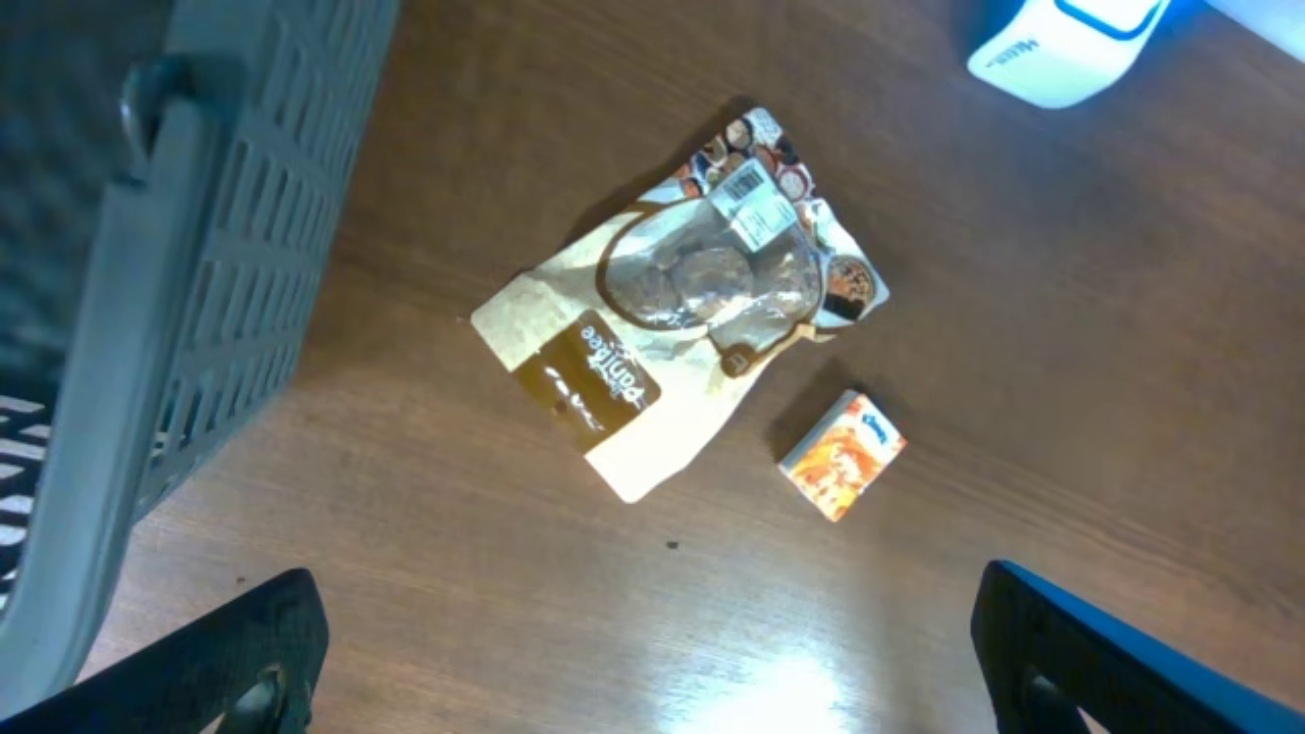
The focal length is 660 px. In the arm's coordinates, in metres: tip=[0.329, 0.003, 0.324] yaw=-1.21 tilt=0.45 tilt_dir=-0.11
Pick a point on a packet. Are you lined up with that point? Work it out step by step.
Packet: pixel (637, 333)
Going straight down, the gripper lands at: (543, 391)
Error right in the picture ≈ 0.056 m
Error up in the picture ≈ 0.035 m
Picture right, in the arm's axes = (cos(yaw), sin(yaw)) = (cos(-1.21), sin(-1.21)) = (0.353, -0.936)
Picture up, in the arm's axes = (-sin(yaw), cos(yaw)) = (0.936, 0.353)
Move = error right * picture right + error up * picture up = 0.056 * (0.353, -0.936) + 0.035 * (0.936, 0.353) = (0.053, -0.040) m
New position = tip + move = (0.329, 0.003) + (0.053, -0.040) = (0.382, -0.037) m
Length of the move = sqrt(0.053^2 + (-0.040)^2) = 0.066 m
Lined up (within 0.02 m)? 0.066 >= 0.02, so no
